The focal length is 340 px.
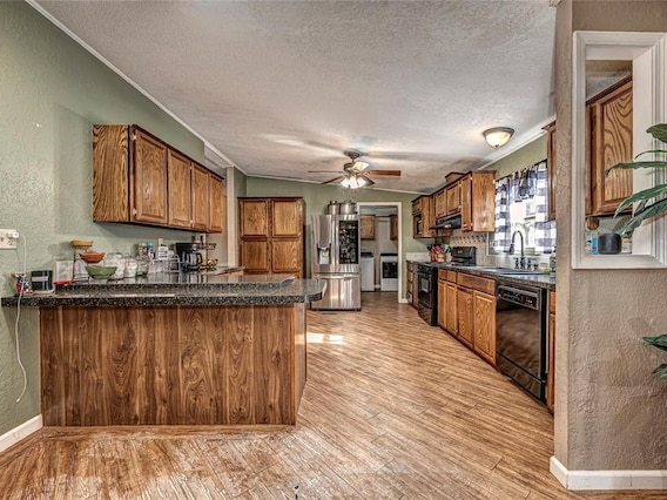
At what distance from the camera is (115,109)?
9.44 ft

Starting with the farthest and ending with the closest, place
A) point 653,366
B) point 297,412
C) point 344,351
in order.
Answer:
point 344,351 > point 297,412 > point 653,366

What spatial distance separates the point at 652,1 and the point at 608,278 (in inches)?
51.4

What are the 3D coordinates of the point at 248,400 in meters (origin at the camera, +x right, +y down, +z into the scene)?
(-0.53, 0.95, 2.12)

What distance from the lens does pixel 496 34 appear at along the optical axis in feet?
6.57

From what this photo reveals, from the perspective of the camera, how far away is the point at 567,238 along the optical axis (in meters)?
1.57

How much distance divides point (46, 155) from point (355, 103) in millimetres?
2347

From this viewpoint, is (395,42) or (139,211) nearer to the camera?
(395,42)

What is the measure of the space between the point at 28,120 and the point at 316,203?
16.3 ft

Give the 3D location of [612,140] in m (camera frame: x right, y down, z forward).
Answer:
(1.74, -0.68, 2.05)

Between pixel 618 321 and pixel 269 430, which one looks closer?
pixel 618 321

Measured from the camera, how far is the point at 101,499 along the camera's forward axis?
1550mm

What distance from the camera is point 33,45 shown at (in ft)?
6.99

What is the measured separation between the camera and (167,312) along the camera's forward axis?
83.2 inches

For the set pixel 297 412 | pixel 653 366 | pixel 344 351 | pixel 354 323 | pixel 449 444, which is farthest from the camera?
pixel 354 323

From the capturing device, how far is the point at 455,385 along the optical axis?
273 centimetres

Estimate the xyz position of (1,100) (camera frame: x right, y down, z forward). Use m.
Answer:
(-1.87, -0.84, 1.95)

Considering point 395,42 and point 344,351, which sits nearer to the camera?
point 395,42

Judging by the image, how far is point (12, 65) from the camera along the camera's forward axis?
200 cm

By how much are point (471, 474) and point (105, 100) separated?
3604 mm

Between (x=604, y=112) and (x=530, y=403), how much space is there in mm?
2033

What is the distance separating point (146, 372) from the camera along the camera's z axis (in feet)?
6.98

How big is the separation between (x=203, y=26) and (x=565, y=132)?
2178 millimetres
